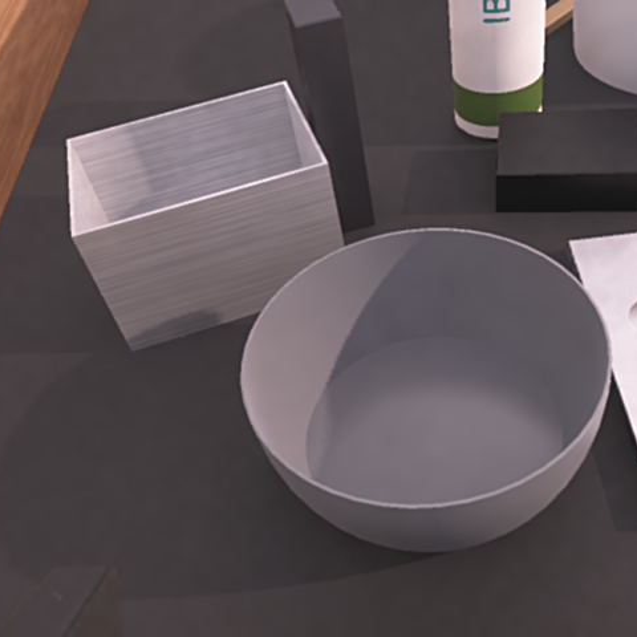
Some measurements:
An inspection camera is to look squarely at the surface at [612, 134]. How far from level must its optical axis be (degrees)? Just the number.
90
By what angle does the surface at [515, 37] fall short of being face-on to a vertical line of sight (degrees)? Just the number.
90
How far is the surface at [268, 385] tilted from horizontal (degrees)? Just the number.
79
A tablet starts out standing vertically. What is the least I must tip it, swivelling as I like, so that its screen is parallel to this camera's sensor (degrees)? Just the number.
44
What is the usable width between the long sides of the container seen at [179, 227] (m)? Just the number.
0.08
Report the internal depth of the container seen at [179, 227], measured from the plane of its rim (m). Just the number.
0.07
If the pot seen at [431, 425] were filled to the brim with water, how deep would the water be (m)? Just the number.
0.05
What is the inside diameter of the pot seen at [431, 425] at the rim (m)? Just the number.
0.13
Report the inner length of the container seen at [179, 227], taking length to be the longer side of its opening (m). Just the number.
0.11
